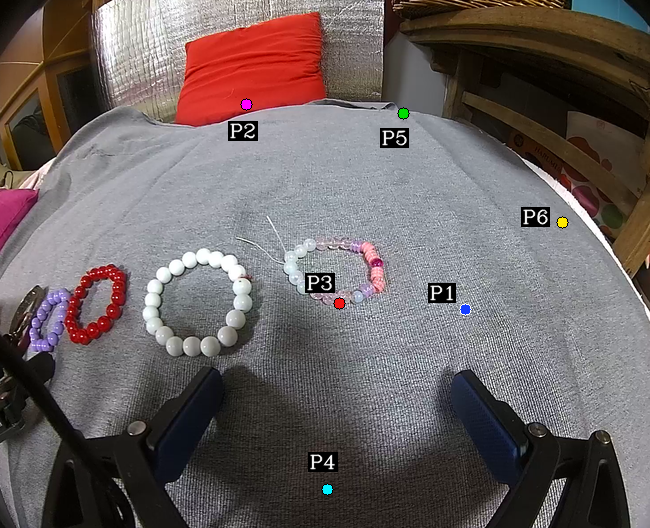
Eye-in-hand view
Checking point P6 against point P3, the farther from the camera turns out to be point P6.
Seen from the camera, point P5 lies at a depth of 38.2 cm.
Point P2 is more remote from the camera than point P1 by 43.3 cm.
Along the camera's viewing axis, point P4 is 7.3 cm out.
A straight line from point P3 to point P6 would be 24.5 cm long.
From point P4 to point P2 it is 70.2 cm.
